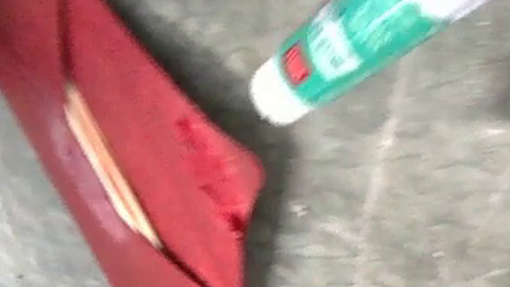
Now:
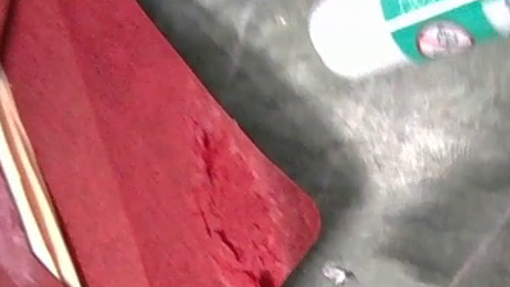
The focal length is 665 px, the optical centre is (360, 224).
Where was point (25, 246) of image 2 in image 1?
[113, 212]
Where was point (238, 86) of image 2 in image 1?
[205, 75]
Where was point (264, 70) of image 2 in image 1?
[216, 62]
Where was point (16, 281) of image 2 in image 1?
[115, 239]
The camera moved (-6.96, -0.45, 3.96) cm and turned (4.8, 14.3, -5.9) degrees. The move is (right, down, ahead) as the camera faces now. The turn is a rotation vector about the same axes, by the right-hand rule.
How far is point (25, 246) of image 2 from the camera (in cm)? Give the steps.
In image 1: (113, 212)
Lens distortion: small
Without the rotation = (113, 212) rotated by (-4.8, -14.3, 5.9) degrees = (-100, 232)
Shift in x = -100 − 25 = -125 px
Pixels from centre = -100 − 360 = -460 px
Depth = (focal length × move right − pixels from centre × move ahead) / shift = (665 × (-6.96) − (-460) × 3.96) / (-125) = (-4628.4 − (-1821.6)) / (-125) = -2806.8 / (-125) = 22.5 cm
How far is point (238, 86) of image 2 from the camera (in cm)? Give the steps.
In image 1: (205, 75)
Lens distortion: small
Without the rotation = (205, 75) rotated by (-4.8, -14.3, 5.9) degrees = (35, 97)
Shift in x = 35 − 238 = -203 px
Pixels from centre = 35 − 360 = -325 px
Depth = (focal length × move right − pixels from centre × move ahead) / shift = (665 × (-6.96) − (-325) × 3.96) / (-203) = (-4628.4 − (-1287)) / (-203) = -3341.4 / (-203) = 16.5 cm
